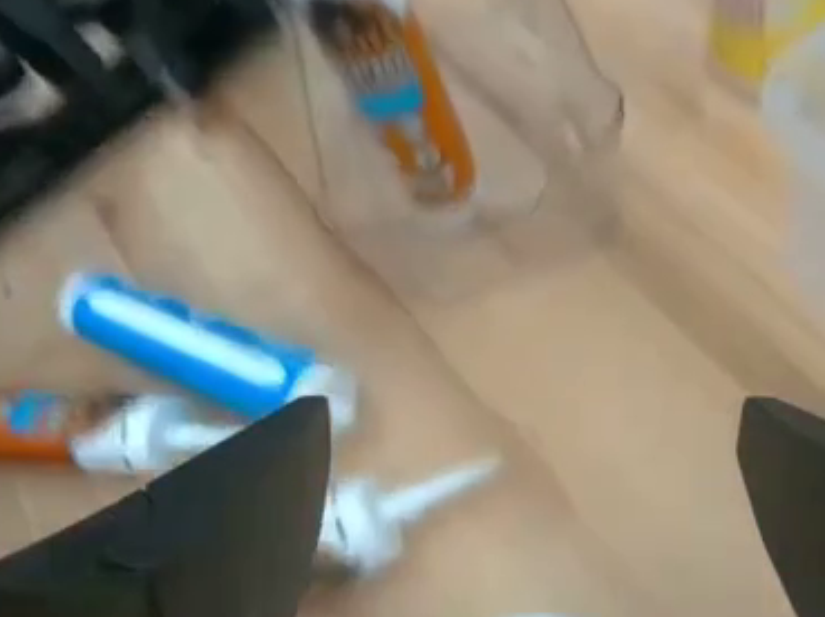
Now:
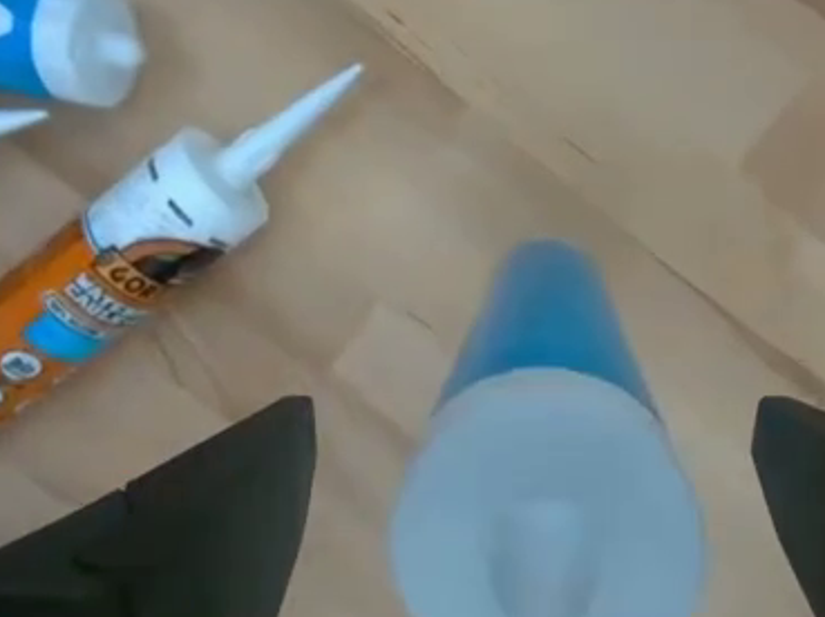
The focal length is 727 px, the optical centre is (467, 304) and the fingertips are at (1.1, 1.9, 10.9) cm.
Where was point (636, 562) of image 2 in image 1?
out of view
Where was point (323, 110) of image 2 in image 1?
[464, 486]
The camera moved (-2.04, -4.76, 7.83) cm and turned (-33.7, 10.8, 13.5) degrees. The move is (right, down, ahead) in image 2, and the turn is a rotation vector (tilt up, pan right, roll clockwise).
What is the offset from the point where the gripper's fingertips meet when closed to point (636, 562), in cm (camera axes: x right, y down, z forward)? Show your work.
In image 1: out of view, so can't triangulate
Depth by eye: about 10.2 cm
Right of the camera = (x - centre x) * depth / focal length = (636 - 467) * 10.2 / 727 = 2.4 cm
Down from the camera = (y - centre y) * depth / focal length = (562 - 304) * 10.2 / 727 = 3.6 cm
Offset = (right, down, depth) - fingertips = (2.4, 3.6, 10.2) - (1.1, 1.9, 10.9) = (1.3, 1.7, -0.7) cm
Between the fingers? maybe
